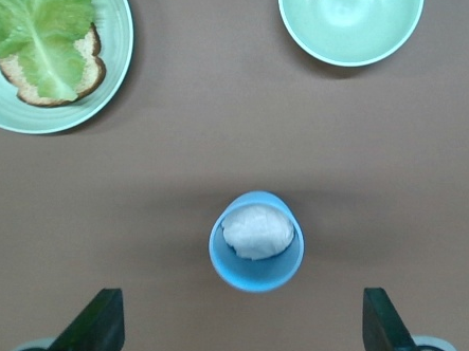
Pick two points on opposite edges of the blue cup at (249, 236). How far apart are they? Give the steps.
Real size ≈ 9.0 cm
Edge pixels: (224, 211), (291, 278)
Size in pixels = √((291 − 224)² + (278 − 211)²) = 95 px
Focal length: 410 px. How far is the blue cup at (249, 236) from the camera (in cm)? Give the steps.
Distance from the camera = focal length × real size / size in pixels = 410 × 9.0 / 95 = 38.8 cm
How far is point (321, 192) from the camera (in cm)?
44.3
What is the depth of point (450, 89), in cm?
43.6
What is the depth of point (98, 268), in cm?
44.5
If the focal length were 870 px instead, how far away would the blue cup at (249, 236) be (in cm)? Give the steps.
Distance from the camera = focal length × real size / size in pixels = 870 × 9.0 / 95 = 82.4 cm
